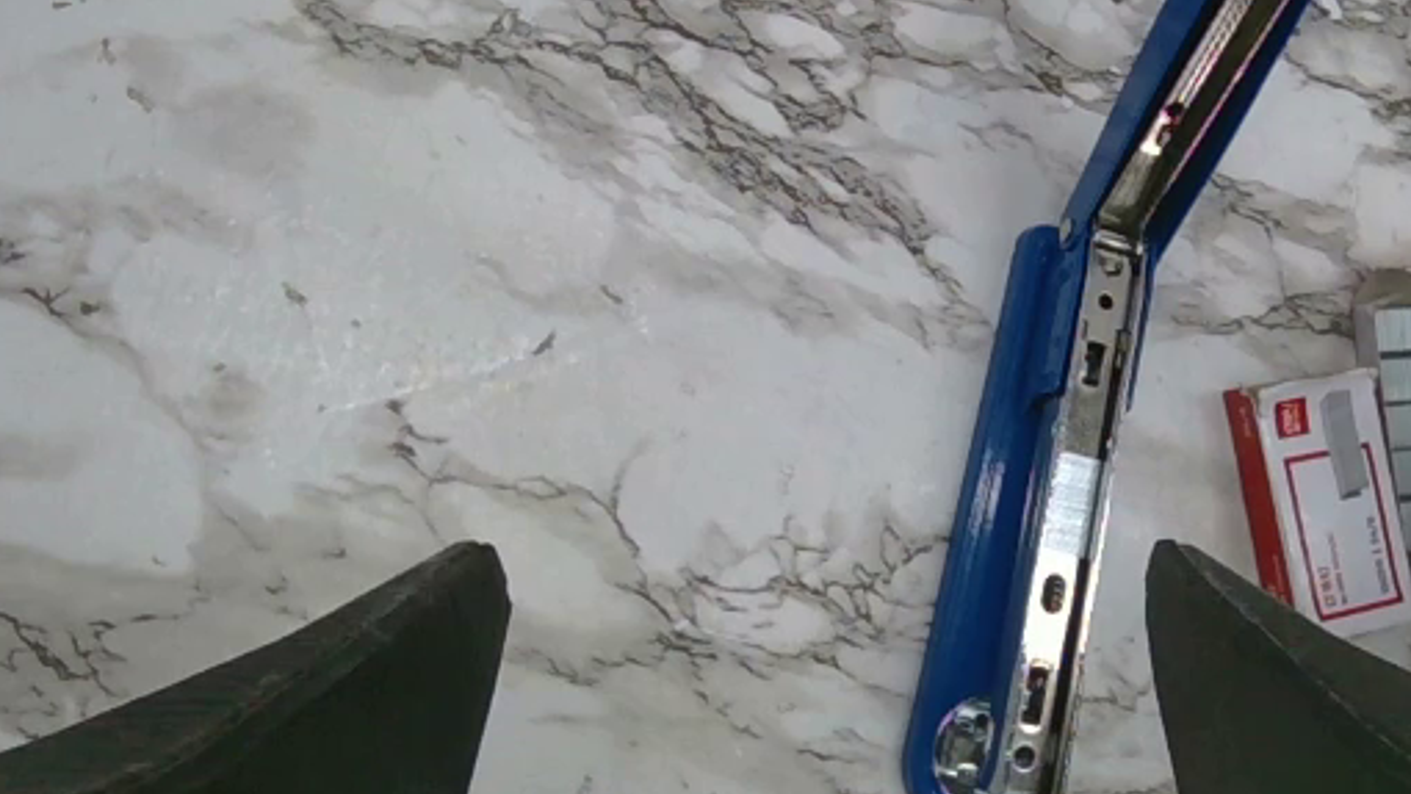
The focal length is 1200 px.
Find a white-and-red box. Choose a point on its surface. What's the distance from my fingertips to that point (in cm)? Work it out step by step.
Where the fingertips would meet: pixel (820, 570), depth ≈ 14.9 cm
White-and-red box: pixel (1321, 502), depth ≈ 31.0 cm
Ahead = object depth − fingertip depth = 31.0 − 14.9 = 16.1 cm
Right of the fingertips ≈ 12.2 cm
Down from the fingertips ≈ 0.3 cm
Distance = √(ahead² + right² + down²) = √(16.1² + 12.2² + 0.3²) = 20.2 cm
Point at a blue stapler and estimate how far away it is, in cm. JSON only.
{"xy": [1019, 612], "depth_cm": 27.5}
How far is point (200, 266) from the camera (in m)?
0.263
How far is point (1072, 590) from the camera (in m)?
0.276
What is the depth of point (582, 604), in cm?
27.6
